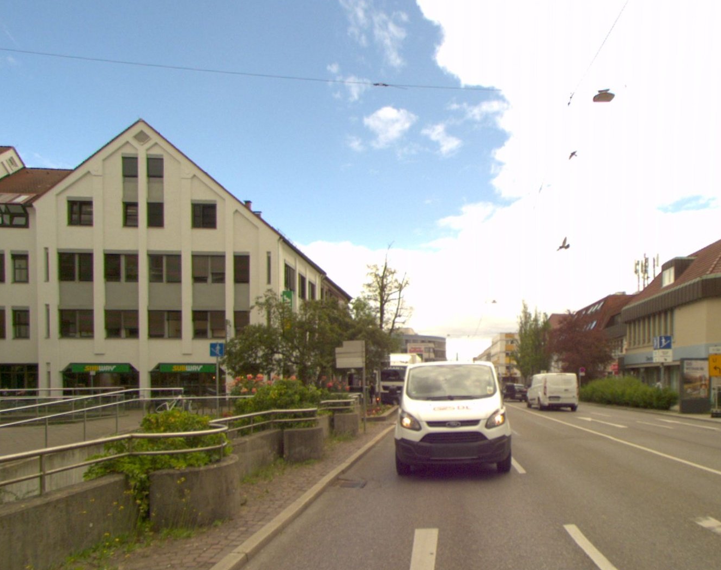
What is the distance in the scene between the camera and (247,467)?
759 centimetres

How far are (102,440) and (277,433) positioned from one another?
7998 mm

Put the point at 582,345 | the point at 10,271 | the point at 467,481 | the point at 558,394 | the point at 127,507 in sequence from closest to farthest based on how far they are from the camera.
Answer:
the point at 127,507, the point at 467,481, the point at 558,394, the point at 10,271, the point at 582,345

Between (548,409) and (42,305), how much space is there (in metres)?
29.5

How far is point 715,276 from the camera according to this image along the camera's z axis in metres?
28.1

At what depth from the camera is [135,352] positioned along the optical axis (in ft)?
105

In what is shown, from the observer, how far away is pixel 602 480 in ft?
23.4

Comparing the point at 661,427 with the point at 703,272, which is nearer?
the point at 661,427

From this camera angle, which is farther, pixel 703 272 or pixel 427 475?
pixel 703 272

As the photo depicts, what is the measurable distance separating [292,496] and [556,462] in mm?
5355

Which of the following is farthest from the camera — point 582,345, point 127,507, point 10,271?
point 582,345

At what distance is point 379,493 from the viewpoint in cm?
728

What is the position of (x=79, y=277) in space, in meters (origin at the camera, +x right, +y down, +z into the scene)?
(-15.95, 0.00, 33.26)

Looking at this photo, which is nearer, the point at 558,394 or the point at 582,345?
the point at 558,394

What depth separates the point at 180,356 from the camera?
31.7 m

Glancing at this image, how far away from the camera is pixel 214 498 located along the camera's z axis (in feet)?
17.2

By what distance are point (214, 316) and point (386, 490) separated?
85.3ft

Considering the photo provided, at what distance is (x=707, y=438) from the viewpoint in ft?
38.9

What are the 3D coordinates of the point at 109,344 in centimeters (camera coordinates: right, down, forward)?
(-1437, 384, 3225)

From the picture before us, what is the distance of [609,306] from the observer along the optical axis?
64418mm

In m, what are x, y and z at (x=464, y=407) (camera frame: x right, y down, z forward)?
(1.71, 1.95, 7.66)

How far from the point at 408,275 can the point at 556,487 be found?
145ft

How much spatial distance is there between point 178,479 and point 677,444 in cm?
1131
